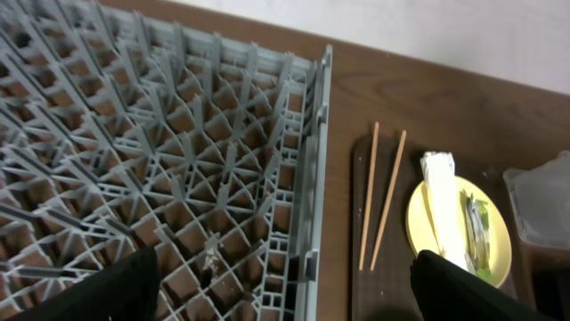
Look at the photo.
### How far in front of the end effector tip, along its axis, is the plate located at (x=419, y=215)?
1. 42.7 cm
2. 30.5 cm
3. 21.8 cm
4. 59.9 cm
2.

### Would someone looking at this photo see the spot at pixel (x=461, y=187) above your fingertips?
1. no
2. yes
2.

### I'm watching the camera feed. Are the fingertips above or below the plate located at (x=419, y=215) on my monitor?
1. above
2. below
2.

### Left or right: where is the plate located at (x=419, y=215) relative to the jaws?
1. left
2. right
2.

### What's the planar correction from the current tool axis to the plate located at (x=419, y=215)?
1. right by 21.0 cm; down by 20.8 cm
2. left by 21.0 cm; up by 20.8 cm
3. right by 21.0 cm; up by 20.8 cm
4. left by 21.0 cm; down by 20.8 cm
1.

